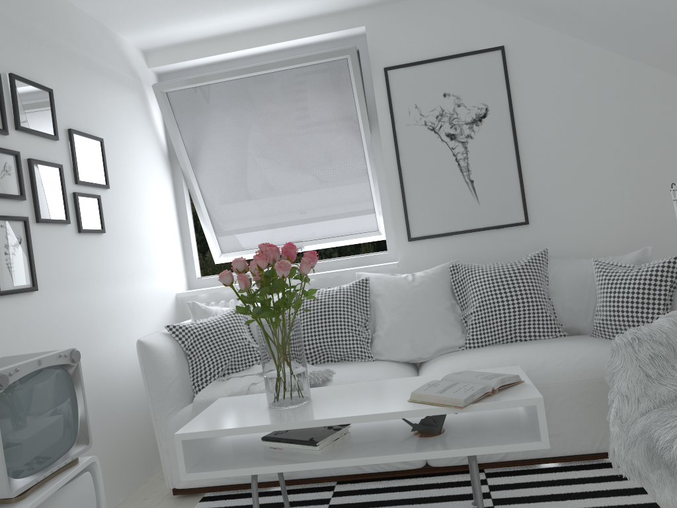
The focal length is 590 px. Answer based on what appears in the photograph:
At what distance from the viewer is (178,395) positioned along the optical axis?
283cm

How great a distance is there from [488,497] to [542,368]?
0.59 meters

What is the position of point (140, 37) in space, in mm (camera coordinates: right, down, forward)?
(-1196, -1308, 3542)

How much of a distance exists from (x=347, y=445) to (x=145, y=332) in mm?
1690

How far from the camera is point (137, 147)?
3.49 meters

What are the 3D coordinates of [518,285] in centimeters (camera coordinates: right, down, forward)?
(92, 16, 299)

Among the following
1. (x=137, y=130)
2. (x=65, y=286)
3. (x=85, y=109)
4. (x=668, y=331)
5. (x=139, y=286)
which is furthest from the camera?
(x=137, y=130)

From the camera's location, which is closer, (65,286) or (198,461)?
(198,461)

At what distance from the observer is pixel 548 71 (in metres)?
3.46

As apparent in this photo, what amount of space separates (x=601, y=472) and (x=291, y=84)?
2.68m

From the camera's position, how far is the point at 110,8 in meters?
3.11

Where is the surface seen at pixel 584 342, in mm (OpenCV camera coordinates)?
(1136, 410, 2704)

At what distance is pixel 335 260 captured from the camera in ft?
12.5

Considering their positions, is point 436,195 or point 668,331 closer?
point 668,331

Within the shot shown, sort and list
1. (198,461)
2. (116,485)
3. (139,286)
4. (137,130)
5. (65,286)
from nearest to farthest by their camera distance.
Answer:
(198,461) → (65,286) → (116,485) → (139,286) → (137,130)

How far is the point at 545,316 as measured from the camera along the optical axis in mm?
2918

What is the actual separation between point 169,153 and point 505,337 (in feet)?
8.10

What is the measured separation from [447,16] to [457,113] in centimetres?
59

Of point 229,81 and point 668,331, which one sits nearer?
point 668,331

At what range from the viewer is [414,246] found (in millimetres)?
3597

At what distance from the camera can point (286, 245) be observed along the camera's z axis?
2.23m

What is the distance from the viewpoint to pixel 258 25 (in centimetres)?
362

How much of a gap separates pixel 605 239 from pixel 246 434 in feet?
7.78
